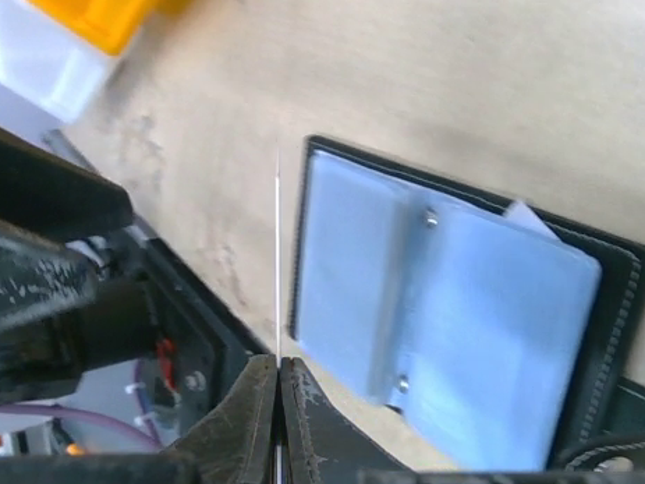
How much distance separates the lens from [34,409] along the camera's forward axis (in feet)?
1.208

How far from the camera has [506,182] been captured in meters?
0.203

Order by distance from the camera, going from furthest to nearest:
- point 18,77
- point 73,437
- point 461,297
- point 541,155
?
point 73,437 > point 18,77 > point 461,297 > point 541,155

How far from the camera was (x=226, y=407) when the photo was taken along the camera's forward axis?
0.102 meters

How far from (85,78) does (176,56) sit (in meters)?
0.080

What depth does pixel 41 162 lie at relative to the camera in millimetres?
204

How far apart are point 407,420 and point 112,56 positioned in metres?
0.287

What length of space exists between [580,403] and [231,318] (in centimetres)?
24.1

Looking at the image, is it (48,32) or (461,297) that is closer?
(461,297)

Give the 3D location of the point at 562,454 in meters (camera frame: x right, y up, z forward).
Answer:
(0.075, -0.066, 0.191)

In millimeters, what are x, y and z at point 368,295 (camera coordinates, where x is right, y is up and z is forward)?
(19, -22, 253)

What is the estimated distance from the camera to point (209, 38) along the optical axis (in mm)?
343

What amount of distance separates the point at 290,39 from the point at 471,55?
0.106 metres

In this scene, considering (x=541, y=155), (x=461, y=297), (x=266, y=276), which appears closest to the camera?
(x=541, y=155)

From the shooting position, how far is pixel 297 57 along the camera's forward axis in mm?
281

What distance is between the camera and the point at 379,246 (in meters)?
0.244

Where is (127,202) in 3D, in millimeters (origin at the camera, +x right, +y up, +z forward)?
(-70, 14, 213)

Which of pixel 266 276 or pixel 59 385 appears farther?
pixel 59 385

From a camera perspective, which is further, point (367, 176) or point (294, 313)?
point (294, 313)

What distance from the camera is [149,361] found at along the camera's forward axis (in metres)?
0.470

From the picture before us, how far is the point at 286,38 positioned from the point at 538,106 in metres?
0.138

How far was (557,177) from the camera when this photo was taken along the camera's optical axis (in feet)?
0.617

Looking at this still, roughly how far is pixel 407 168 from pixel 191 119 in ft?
0.611
